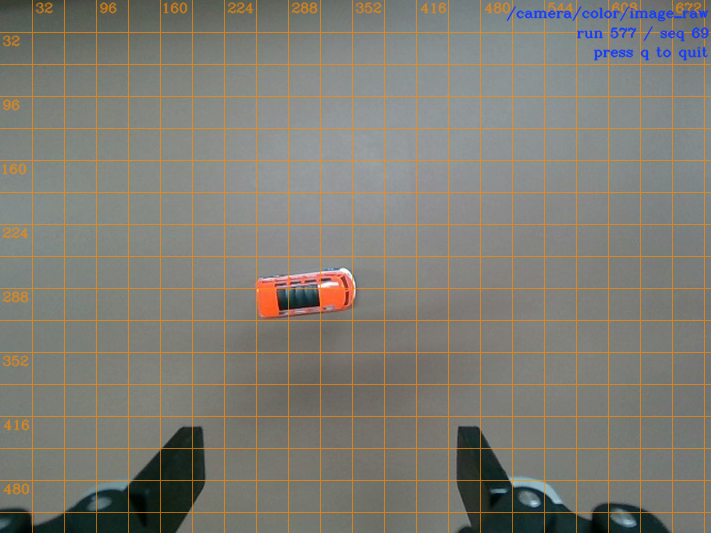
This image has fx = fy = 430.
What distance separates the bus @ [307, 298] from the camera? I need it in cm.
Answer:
Roughly 52.0 cm
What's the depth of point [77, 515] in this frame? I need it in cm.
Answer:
Roughly 10.1 cm
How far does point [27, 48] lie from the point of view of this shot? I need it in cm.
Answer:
Roughly 52.4 cm
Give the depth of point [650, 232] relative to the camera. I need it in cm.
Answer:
Roughly 55.9 cm
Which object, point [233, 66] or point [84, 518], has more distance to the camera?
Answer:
Point [233, 66]
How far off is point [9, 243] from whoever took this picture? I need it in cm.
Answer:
Roughly 55.5 cm
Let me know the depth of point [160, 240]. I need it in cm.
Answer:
Roughly 55.7 cm
